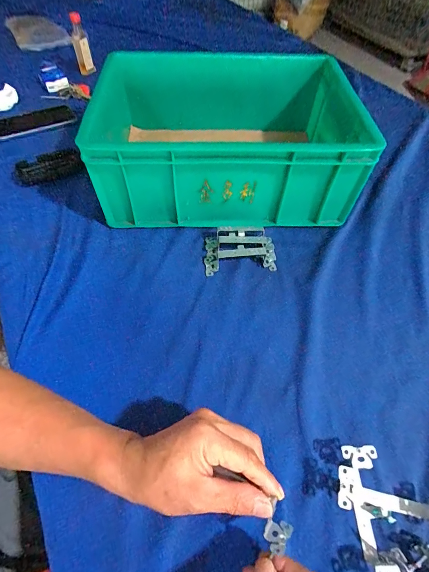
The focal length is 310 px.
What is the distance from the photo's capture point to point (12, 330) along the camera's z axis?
41.0 centimetres

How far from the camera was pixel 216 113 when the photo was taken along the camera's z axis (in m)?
0.657

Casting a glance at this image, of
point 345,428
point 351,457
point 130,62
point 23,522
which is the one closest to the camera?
point 351,457

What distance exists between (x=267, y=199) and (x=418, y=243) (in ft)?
0.827

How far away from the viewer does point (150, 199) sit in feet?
1.561

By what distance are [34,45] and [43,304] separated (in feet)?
2.895

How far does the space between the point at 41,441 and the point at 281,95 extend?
68.9 centimetres

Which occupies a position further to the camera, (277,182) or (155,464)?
(277,182)

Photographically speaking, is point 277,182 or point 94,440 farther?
point 277,182

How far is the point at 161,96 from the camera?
605 mm

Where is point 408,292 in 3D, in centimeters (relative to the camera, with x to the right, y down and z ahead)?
(27.2, 0.9, 44.0)

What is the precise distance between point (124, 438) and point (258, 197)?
14.37 inches

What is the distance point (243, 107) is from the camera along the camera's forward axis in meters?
0.643

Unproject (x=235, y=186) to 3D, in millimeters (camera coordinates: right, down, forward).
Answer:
(31, -145, 460)

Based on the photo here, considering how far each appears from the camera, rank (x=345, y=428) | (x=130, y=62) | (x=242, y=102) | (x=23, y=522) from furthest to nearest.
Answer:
1. (x=242, y=102)
2. (x=130, y=62)
3. (x=23, y=522)
4. (x=345, y=428)

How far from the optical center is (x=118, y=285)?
451mm

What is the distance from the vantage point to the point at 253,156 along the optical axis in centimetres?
41.8

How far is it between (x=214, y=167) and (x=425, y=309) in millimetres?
345

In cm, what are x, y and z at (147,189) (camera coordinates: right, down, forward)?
(-9.7, -14.1, 45.7)

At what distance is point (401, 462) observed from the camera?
32.7 cm

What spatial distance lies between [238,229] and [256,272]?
0.070 meters

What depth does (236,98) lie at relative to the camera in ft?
2.062

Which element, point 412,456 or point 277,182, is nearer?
point 412,456
